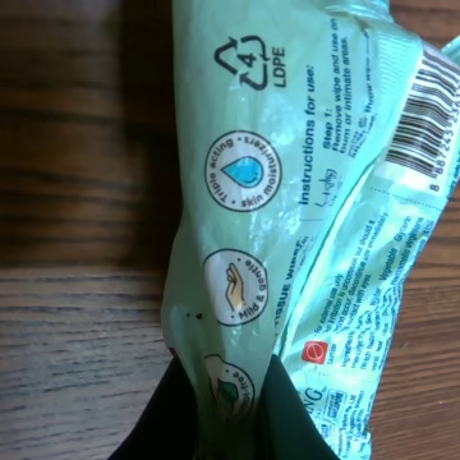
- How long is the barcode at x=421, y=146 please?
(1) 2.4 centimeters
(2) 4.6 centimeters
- 1
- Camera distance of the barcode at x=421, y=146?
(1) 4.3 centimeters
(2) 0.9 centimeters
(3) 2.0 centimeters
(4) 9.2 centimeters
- 4
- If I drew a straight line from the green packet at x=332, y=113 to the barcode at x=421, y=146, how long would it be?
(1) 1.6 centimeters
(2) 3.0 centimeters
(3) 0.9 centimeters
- 2
